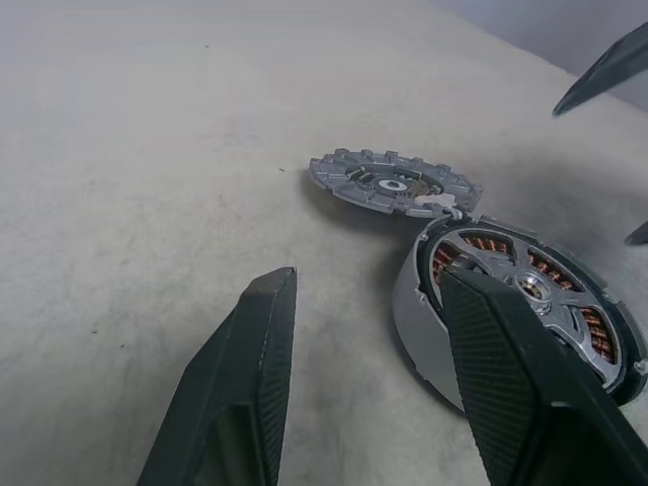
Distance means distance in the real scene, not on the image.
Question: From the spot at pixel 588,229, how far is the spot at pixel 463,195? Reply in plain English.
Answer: About 4.1 inches, straight-line.

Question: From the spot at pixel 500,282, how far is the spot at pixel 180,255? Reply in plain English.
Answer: About 4.5 inches, straight-line.

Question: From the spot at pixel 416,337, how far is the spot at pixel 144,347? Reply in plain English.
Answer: About 3.3 inches, straight-line.

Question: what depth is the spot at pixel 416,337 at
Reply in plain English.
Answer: Roughly 5.0 inches from the viewpoint.

